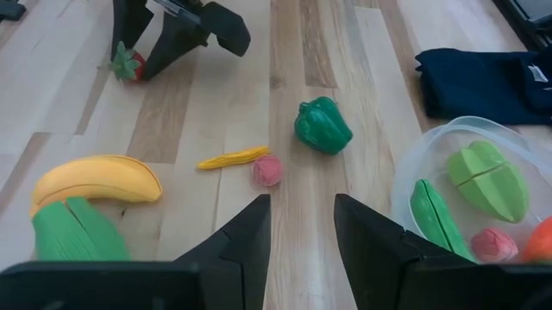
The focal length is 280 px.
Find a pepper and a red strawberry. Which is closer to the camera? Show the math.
Pepper: pixel (323, 132), depth ≈ 26.0 cm
Red strawberry: pixel (127, 65), depth ≈ 28.7 cm
Comparison: 26.0 < 28.7
Closer: pepper
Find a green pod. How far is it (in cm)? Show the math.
Pixel: (487, 180)
Edge pixels: (471, 204), (510, 163)
Size in pixels = √((510 - 471)² + (204 - 163)²) = 57 px
Actual size ≈ 4.9 cm
Depth = focal length · actual size / size in pixels = 280 · 4.9 / 57 = 24.1 cm
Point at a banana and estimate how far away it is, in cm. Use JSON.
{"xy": [114, 176], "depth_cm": 21.7}
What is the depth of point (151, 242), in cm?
22.3
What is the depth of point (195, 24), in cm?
26.8
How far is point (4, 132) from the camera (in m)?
0.256
